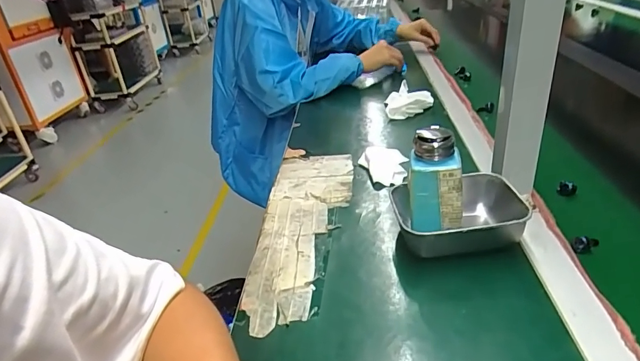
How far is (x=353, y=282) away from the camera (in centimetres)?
44.4

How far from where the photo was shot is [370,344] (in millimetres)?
373

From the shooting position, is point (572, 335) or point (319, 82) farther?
point (319, 82)

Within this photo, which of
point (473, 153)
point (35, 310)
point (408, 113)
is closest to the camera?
point (35, 310)

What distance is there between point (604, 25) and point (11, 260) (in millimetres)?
2130

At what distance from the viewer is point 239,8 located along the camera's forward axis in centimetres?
94.7

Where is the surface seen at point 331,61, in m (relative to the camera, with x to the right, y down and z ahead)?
(0.028, -0.280, 1.007)

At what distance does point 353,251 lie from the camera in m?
0.489

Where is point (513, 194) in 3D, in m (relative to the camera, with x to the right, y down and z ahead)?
(0.223, 0.016, 0.492)

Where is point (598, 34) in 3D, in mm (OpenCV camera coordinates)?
(1173, -613, 1797)

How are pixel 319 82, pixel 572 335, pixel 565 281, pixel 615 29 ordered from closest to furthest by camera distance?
pixel 572 335 → pixel 565 281 → pixel 319 82 → pixel 615 29

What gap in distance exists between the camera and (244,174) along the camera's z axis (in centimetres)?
114.6

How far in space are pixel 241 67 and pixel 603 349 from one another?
912 millimetres

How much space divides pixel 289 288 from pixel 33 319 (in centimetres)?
23.7

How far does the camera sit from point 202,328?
0.334m

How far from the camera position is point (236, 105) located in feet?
3.723

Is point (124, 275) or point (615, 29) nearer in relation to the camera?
point (124, 275)

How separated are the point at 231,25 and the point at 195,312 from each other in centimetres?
82.4

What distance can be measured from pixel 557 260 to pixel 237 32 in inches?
32.45

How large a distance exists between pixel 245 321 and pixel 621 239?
17.74 inches

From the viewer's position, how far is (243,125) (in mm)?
1154

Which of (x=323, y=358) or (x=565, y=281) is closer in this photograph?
(x=323, y=358)

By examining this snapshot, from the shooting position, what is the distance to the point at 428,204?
0.444 meters
